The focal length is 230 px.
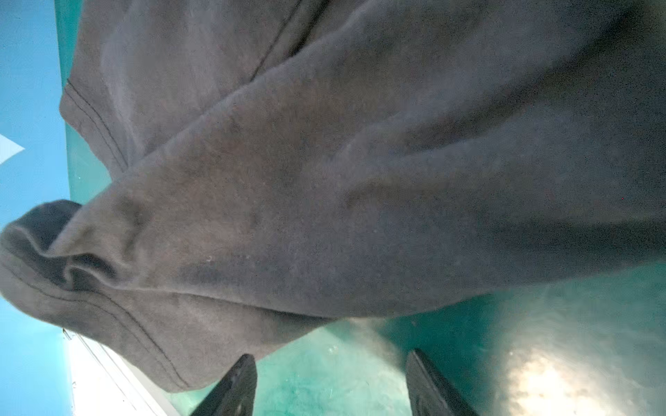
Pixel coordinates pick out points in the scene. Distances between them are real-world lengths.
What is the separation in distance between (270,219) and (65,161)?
0.900 feet

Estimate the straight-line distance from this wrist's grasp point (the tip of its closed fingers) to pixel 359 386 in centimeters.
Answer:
3.3

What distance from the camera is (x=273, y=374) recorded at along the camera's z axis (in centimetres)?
13.9

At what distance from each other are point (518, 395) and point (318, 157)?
106mm

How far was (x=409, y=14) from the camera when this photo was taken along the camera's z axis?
67 mm

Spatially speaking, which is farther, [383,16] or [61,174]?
[61,174]

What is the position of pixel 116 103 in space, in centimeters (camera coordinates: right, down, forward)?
(-12.5, -6.3, 13.7)

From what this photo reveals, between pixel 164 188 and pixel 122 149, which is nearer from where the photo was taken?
pixel 164 188

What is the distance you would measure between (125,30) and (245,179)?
0.105m

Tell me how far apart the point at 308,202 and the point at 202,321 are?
0.287ft

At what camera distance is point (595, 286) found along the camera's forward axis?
6.6 cm

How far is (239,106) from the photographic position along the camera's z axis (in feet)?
0.286

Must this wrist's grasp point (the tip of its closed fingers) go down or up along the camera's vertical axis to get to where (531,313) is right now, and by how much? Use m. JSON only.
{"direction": "up", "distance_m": 0.022}

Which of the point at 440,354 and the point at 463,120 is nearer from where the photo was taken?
the point at 463,120

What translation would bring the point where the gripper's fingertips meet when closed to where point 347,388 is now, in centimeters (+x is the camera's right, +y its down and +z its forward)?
(1.0, 2.8, 2.0)

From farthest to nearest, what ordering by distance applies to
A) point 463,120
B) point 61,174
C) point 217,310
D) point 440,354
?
point 61,174
point 217,310
point 440,354
point 463,120

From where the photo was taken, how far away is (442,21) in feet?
0.215

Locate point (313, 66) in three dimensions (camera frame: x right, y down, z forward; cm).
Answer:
(-0.5, -4.7, 7.8)

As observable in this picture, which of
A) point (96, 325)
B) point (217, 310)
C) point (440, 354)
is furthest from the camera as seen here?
point (96, 325)

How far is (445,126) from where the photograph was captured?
0.070 metres

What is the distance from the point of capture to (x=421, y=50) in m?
0.070

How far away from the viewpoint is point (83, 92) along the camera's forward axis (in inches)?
6.23

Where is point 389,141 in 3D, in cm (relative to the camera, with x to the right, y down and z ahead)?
(2.0, -2.3, 7.7)

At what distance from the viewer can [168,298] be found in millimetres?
130

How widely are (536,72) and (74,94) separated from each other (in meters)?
0.256

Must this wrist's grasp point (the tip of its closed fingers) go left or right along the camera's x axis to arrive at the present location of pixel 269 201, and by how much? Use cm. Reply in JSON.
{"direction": "left", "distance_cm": 2.5}

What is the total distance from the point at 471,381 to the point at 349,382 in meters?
0.054
